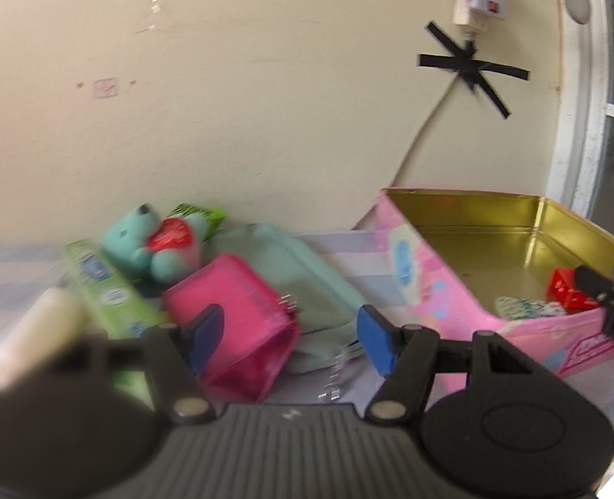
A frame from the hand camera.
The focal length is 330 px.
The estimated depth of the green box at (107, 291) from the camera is 8.1 in.
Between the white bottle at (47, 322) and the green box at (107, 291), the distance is 2.5 in.
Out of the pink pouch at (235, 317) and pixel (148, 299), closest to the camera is the pink pouch at (235, 317).
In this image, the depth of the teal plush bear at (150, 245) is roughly 11.0 in.
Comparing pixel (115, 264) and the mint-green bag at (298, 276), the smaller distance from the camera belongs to pixel (115, 264).
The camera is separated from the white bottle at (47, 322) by 7.6 in.
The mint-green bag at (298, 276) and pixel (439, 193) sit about 10.4 in from each other.
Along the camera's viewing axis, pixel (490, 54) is 16.0 in out.
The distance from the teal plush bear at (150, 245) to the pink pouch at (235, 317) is 5.0 in.
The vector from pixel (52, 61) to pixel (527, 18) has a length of 29.7 in.
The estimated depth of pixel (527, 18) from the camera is 15.0 in.
